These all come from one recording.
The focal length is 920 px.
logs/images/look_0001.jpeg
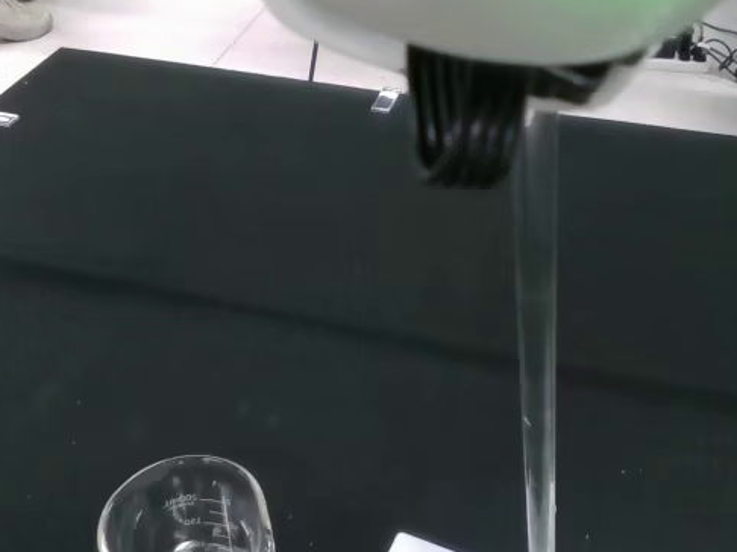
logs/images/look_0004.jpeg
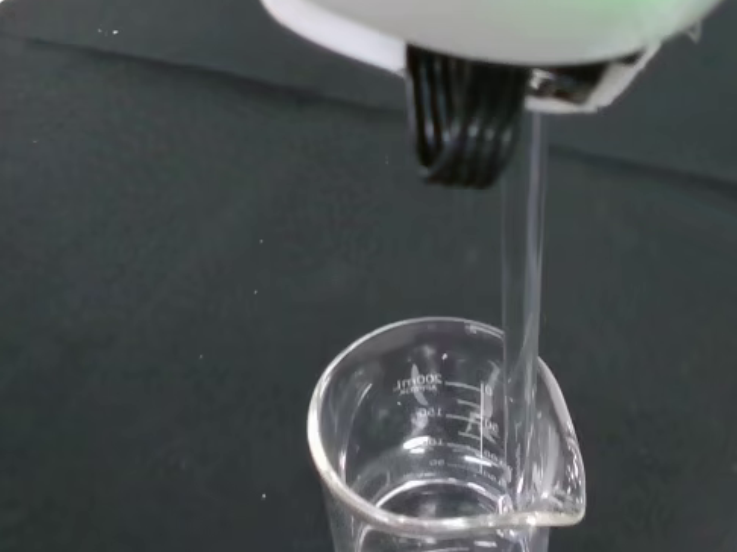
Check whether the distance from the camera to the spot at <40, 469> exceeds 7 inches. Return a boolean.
True

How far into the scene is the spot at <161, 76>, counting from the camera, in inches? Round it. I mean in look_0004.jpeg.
21 inches

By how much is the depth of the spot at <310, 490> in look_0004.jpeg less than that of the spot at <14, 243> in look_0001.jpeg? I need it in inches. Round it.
14 inches

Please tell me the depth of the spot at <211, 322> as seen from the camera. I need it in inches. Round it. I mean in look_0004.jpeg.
16 inches

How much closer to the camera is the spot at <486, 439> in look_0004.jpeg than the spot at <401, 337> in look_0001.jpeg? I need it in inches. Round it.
13 inches

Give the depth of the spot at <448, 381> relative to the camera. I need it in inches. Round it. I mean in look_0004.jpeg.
11 inches

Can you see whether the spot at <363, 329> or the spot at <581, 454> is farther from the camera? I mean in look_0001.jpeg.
The spot at <363, 329>

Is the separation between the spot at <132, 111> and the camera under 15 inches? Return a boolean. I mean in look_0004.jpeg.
False

